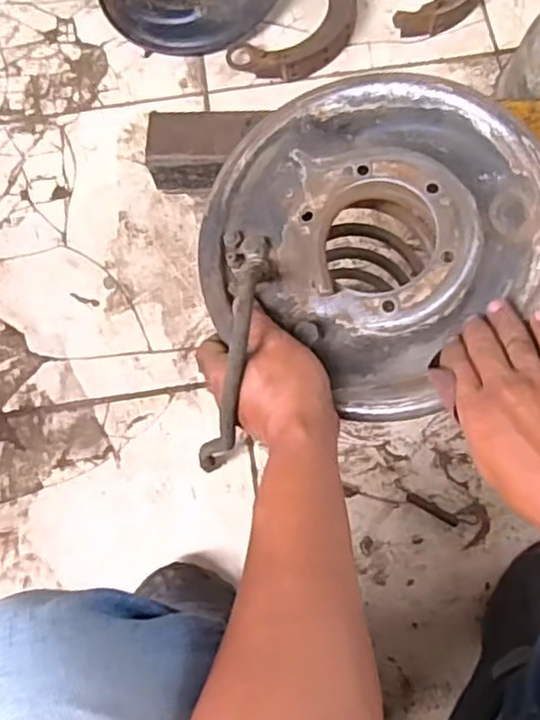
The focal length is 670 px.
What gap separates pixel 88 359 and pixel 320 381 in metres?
0.430

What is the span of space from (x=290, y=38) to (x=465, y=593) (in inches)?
28.71

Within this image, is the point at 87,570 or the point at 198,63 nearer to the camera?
the point at 87,570

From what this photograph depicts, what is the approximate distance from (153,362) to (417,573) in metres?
0.378

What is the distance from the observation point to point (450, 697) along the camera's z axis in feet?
2.209

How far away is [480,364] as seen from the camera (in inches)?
16.72

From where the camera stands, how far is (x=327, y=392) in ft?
1.497

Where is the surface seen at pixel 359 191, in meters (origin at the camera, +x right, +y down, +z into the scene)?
(0.070, -0.132, 0.508)

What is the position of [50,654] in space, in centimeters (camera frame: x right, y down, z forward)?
(-9.3, 12.4, 30.0)

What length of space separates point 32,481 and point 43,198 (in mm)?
357

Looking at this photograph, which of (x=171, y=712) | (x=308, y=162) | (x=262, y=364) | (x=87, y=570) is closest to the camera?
(x=171, y=712)

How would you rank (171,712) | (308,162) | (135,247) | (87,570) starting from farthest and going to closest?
1. (135,247)
2. (87,570)
3. (308,162)
4. (171,712)

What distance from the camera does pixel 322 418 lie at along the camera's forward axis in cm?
43.7

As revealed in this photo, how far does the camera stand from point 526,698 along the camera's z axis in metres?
0.526

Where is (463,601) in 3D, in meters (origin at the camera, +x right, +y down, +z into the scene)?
(0.202, 0.249, 0.701)

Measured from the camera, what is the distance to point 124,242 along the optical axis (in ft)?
2.748

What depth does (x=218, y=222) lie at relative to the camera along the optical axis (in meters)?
0.525

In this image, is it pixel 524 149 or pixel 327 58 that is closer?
pixel 524 149

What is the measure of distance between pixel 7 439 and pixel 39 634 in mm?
521

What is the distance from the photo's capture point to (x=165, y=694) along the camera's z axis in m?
0.320

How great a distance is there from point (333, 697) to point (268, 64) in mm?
792

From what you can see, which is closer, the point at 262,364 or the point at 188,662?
the point at 188,662

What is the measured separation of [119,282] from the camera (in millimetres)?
826
